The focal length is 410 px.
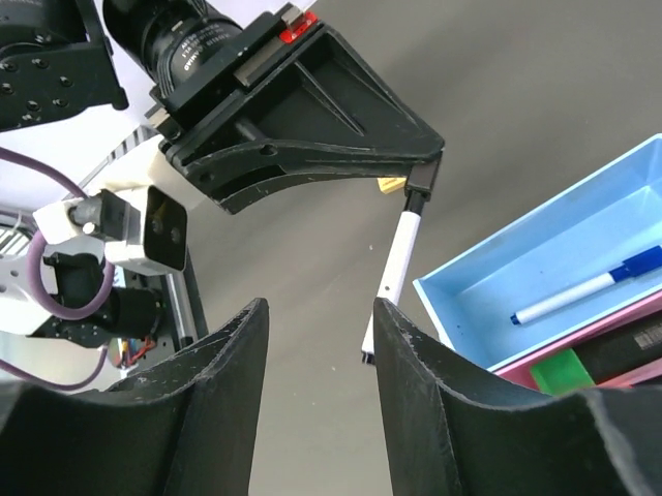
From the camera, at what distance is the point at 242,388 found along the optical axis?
0.315ft

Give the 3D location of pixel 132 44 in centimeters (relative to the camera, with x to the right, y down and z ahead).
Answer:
(-11.1, -11.6, 22.5)

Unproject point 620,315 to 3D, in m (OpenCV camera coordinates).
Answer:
(0.159, 0.035, 0.220)

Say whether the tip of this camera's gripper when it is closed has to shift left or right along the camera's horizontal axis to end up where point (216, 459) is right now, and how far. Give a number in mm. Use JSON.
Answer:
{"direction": "left", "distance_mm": 18}

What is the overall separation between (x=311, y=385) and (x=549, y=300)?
226 millimetres

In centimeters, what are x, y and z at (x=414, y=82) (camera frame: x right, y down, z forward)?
(8.2, -16.7, 39.7)

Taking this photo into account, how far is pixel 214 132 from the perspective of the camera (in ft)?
0.609

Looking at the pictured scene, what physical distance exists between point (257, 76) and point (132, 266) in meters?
0.116

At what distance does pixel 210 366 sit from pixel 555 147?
328 mm

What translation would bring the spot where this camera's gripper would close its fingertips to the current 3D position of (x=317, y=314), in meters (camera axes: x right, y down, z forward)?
(-0.010, 0.043, 0.257)

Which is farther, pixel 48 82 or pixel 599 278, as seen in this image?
pixel 599 278

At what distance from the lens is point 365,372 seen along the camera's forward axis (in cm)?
36.7

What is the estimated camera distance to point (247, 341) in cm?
10.4

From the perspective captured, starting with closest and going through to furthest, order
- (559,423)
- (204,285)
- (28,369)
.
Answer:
(559,423) → (204,285) → (28,369)

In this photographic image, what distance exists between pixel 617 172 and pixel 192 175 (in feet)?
0.808

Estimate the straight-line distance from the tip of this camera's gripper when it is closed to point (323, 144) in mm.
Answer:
80

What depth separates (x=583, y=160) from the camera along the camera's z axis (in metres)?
0.306

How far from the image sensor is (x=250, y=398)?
10.6cm

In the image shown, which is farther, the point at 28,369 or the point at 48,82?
the point at 28,369

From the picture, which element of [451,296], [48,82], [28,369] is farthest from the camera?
[28,369]

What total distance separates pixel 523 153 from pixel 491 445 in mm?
330

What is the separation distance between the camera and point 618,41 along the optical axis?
309mm

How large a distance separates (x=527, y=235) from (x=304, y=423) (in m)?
0.264

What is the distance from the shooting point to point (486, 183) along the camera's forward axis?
0.342 metres

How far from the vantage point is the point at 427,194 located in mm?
188

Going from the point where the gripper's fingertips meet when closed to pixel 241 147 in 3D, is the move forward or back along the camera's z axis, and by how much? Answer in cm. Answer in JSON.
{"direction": "forward", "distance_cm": 3.6}
